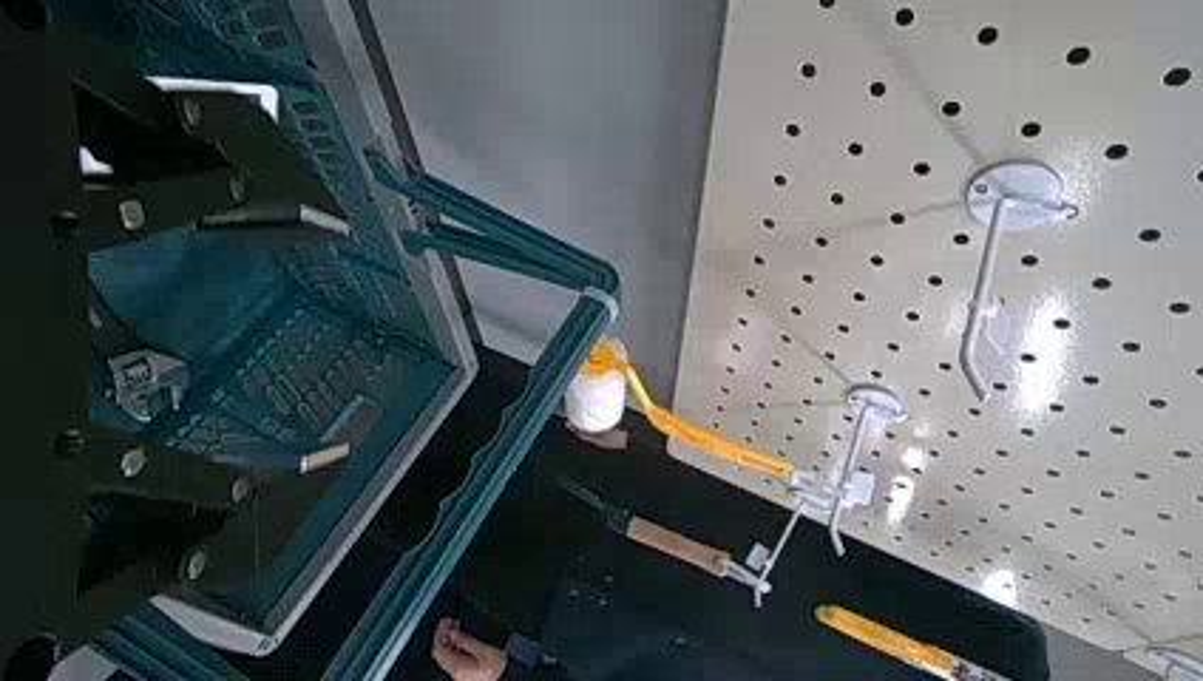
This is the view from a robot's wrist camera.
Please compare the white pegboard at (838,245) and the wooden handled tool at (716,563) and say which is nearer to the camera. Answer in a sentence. The white pegboard sits closer.
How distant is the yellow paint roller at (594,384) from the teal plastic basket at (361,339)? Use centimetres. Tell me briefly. 17 cm
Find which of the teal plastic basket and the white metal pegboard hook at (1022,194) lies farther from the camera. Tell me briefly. The teal plastic basket.
